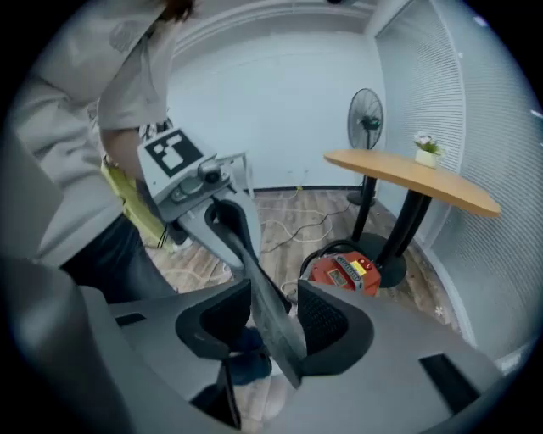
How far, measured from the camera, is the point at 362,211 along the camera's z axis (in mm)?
873

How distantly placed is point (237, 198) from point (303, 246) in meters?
1.003

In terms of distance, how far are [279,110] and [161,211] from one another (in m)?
2.023

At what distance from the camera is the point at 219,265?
0.959 m

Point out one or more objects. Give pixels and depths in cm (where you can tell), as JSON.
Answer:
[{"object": "fan", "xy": [366, 120], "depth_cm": 106.0}, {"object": "vacuum cleaner", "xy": [344, 272], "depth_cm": 38.5}, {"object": "wooden-topped table", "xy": [408, 180]}, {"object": "band", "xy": [269, 309]}]

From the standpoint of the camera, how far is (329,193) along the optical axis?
6.216 feet

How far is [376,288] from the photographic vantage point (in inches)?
13.31

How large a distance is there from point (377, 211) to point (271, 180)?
1.635m

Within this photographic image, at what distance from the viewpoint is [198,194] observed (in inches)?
5.47

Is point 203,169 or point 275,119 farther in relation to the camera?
point 275,119

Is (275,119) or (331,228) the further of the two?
(275,119)

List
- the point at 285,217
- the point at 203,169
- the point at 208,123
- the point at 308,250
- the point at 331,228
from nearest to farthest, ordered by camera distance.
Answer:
1. the point at 203,169
2. the point at 308,250
3. the point at 331,228
4. the point at 285,217
5. the point at 208,123

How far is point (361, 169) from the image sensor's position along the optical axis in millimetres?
343

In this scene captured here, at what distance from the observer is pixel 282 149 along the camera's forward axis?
177.0 cm

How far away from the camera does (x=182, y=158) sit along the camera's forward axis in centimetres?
11.6

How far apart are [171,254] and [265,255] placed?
38.82 inches

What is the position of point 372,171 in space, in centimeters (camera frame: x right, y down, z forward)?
(29.0, -14.0, 31.1)

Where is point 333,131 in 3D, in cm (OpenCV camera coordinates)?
(82.1, -121.7, 148.4)
